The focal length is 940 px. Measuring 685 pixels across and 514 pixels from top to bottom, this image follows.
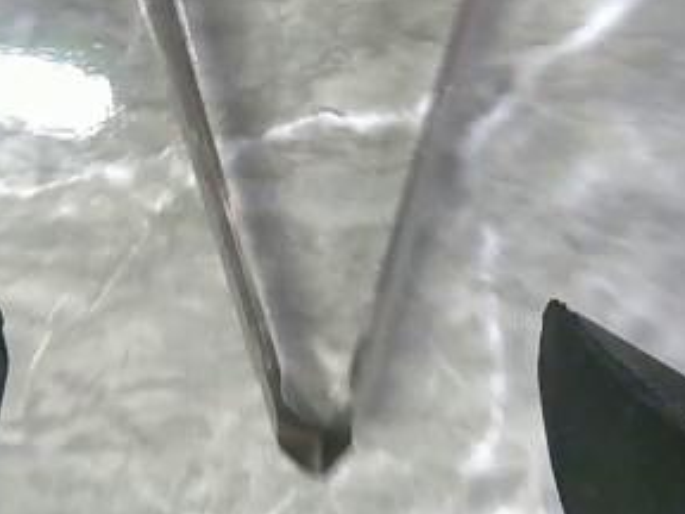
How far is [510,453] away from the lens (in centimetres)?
29.4

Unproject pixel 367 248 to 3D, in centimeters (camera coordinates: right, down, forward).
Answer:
(0.7, -0.3, 26.6)

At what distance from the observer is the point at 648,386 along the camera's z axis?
10.9 cm

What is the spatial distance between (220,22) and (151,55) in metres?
0.021

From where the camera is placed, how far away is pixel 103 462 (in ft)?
0.998

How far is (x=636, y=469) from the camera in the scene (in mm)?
107

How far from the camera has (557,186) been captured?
25.5 cm

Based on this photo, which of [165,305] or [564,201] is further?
[165,305]

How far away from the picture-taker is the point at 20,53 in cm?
24.6

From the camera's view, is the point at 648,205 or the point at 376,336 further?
the point at 376,336

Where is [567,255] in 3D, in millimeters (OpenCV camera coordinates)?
(62, -1, 264)

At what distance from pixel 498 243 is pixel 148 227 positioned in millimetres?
99

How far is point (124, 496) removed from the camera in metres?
0.310

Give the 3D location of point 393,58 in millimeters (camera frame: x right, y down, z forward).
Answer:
(13, -52, 242)

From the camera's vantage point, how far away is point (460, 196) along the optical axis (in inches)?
10.15

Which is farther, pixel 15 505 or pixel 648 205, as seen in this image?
pixel 15 505

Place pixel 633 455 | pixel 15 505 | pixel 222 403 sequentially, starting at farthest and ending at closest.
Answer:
1. pixel 15 505
2. pixel 222 403
3. pixel 633 455

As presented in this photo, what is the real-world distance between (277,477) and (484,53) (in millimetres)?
149

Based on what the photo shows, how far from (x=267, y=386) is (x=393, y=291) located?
0.051 meters

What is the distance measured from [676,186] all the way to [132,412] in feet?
0.574

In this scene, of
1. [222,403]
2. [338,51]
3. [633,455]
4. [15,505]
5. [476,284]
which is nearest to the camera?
[633,455]

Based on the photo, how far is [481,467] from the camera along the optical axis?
0.974ft

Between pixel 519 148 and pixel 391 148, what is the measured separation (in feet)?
0.112
